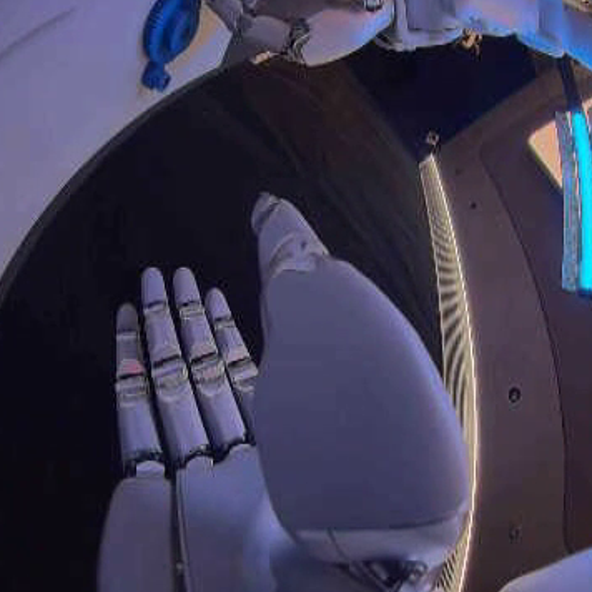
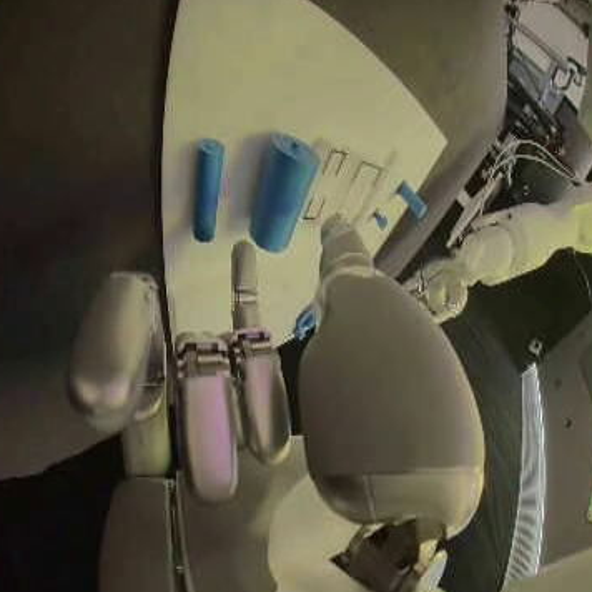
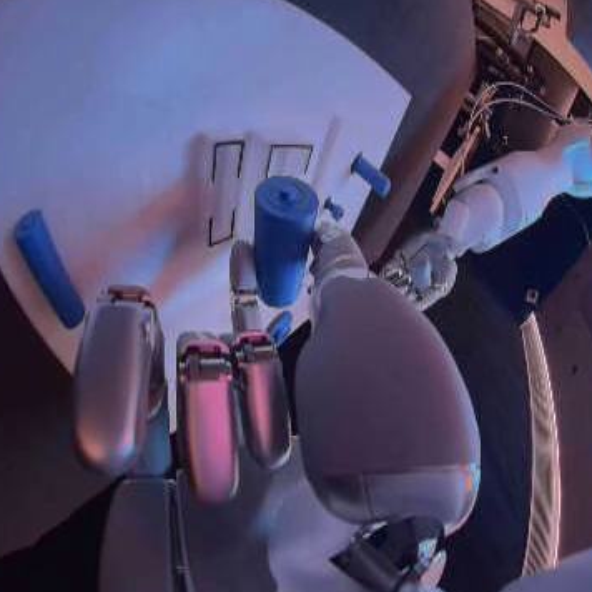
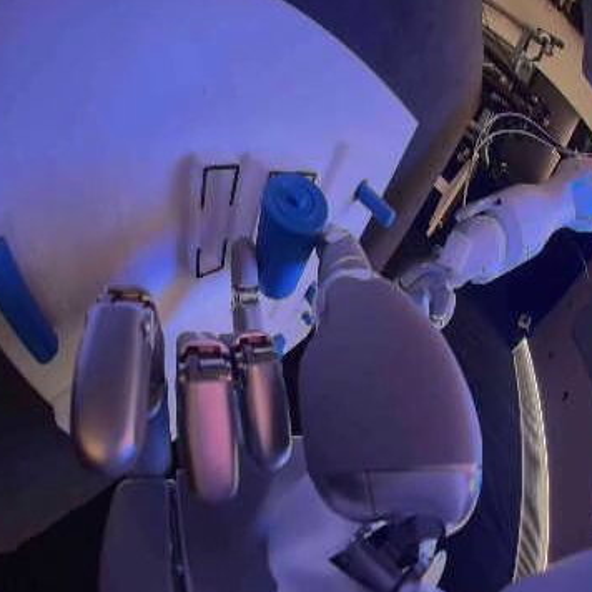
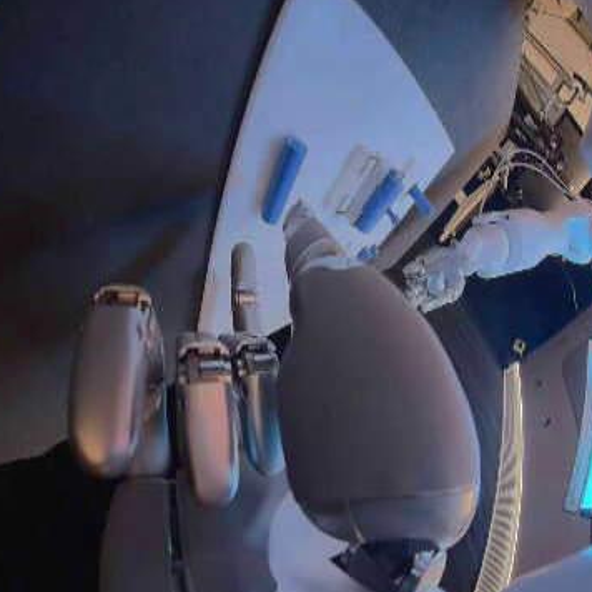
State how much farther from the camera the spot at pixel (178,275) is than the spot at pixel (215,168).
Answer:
4 cm
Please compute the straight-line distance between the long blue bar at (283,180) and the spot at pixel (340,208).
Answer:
9 cm
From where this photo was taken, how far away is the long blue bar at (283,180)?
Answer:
13 cm
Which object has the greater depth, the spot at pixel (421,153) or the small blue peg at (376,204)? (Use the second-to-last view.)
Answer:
The spot at pixel (421,153)
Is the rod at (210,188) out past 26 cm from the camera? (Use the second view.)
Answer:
No
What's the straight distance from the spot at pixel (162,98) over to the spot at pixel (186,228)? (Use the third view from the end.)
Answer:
7 cm
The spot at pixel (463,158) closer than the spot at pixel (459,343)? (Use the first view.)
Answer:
No
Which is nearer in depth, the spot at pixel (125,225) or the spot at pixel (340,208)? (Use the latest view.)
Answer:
The spot at pixel (125,225)
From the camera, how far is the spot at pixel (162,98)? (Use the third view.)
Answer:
8 cm
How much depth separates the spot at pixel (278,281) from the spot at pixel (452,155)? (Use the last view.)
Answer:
6 cm
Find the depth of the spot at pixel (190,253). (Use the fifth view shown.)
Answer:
15 cm
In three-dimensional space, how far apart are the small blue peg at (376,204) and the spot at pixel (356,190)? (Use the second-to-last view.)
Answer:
3 cm
